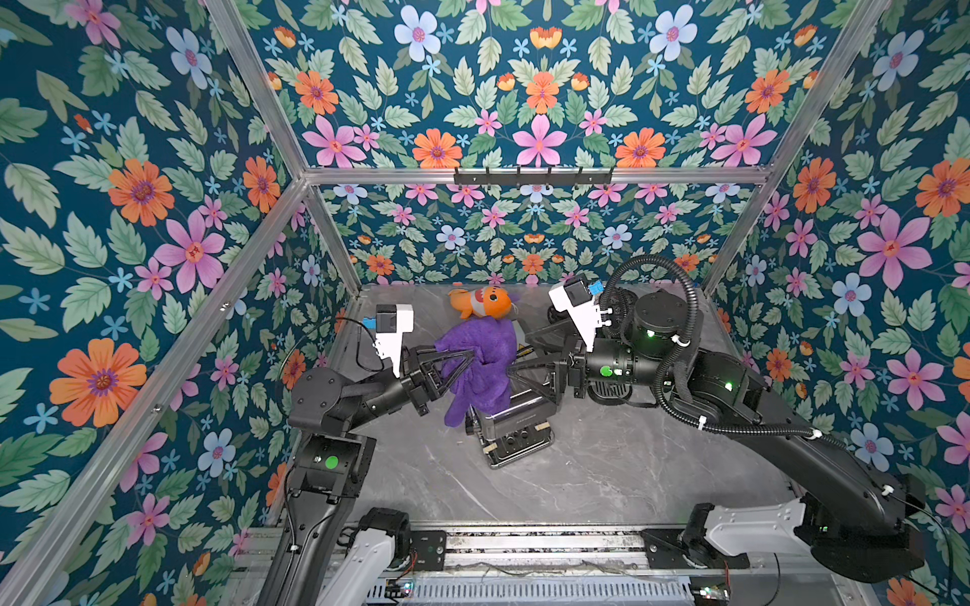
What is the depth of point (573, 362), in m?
0.45
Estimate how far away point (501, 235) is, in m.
1.11
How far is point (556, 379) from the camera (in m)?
0.44
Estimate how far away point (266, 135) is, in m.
0.84
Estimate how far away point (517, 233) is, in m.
1.10
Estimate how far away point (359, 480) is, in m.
0.47
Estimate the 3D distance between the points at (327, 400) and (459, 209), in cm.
75.4
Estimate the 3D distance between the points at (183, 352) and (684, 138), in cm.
110.4
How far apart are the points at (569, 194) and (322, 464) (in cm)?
85.4
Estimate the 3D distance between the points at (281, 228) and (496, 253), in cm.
57.5
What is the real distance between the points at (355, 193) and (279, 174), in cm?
17.9
